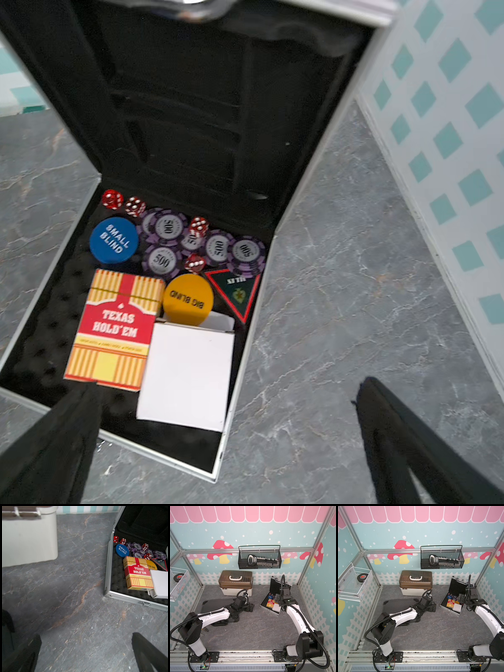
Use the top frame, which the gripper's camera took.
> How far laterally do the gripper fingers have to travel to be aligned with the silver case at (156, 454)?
left by 0.058 m
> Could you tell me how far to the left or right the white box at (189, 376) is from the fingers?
left by 0.032 m
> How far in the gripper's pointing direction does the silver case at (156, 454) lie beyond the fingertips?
0.072 m
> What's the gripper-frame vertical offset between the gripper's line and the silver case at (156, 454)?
down by 0.159 m
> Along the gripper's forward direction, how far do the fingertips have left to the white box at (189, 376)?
0.107 m
